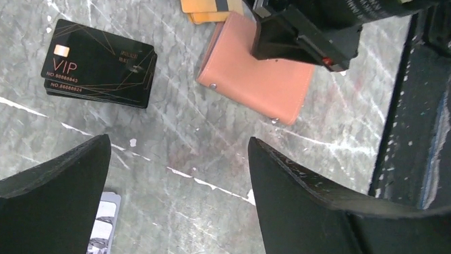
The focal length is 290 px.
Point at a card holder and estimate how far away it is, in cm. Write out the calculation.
Pixel: (265, 84)
Edges: (209, 44), (307, 90)
Size in the image = sqrt((307 - 209)^2 + (90 - 44)^2) = 108 px
Physical size ≈ 10.7 cm
Distance = focal length * physical size / size in the image = 290 * 10.7 / 108 = 28.7 cm
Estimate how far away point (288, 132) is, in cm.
30.0
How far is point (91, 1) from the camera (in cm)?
26.4
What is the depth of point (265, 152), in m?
0.12
